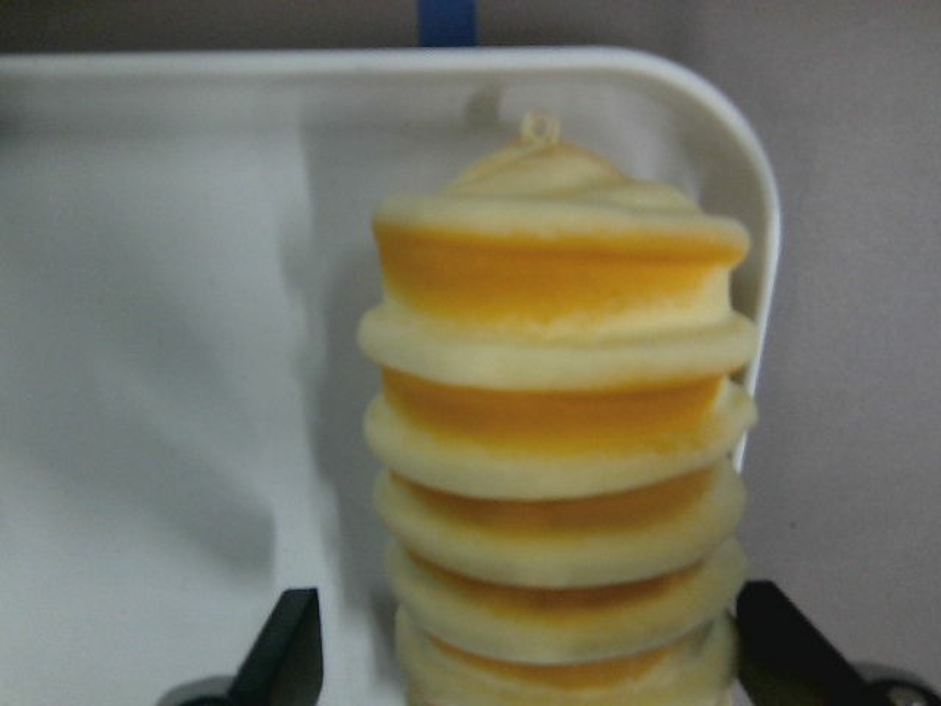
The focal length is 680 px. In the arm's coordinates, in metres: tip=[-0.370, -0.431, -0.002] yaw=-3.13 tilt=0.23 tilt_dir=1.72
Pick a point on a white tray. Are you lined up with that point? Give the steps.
White tray: pixel (191, 194)
Where the gripper would land: (522, 590)
Error right in the picture ≈ -0.061 m
Error up in the picture ≈ 0.095 m
Picture right, in the arm's axes = (cos(yaw), sin(yaw)) = (cos(-3.13), sin(-3.13)) = (-1.000, -0.012)
Picture up, in the arm's axes = (-sin(yaw), cos(yaw)) = (0.012, -1.000)
Move = error right × picture right + error up × picture up = -0.061 × (-1.000, -0.012) + 0.095 × (0.012, -1.000) = (0.062, -0.094) m
Goal = tip + move = (-0.370, -0.431) + (0.062, -0.094) = (-0.308, -0.525) m
Distance to move = √(0.062² + (-0.094)²) = 0.113 m
Lined up (within 0.02 m)? 0.113 ≥ 0.02, so no
